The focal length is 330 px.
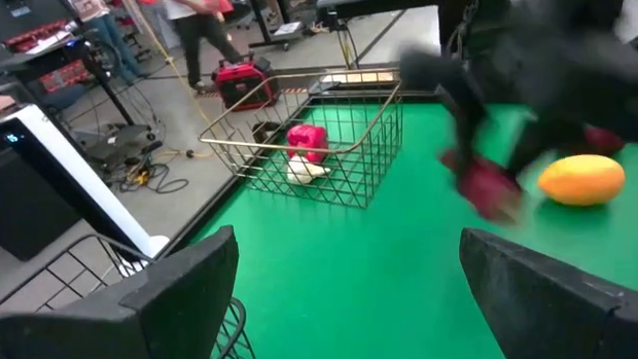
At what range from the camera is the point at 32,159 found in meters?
1.363

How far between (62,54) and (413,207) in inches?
118.04

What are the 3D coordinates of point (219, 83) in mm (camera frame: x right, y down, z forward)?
(-897, -864, 3018)

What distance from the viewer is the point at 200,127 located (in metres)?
3.184

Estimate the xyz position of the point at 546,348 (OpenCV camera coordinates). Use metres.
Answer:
(0.049, 0.036, 0.070)

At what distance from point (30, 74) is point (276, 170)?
2.697 metres

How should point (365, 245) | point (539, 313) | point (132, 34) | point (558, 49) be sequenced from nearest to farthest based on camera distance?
point (539, 313), point (558, 49), point (365, 245), point (132, 34)

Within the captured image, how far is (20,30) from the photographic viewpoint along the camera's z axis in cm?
232.9

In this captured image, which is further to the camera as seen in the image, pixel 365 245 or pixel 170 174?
pixel 170 174

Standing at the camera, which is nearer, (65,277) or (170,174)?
(65,277)

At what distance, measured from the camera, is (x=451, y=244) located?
0.391 m

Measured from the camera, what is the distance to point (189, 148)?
9.369ft

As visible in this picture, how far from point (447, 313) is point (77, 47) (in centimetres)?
314.0

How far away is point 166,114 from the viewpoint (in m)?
3.683

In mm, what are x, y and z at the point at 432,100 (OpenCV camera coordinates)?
(223, -155, 652)

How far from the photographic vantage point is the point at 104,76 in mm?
2881

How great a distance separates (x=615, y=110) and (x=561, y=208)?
0.854ft

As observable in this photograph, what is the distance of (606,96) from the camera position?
0.170 m

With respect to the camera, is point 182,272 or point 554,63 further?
point 554,63

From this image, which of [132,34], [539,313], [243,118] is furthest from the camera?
[132,34]

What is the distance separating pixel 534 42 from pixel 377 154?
15.02 inches

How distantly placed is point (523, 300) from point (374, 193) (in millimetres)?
422

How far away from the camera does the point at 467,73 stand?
0.716 ft
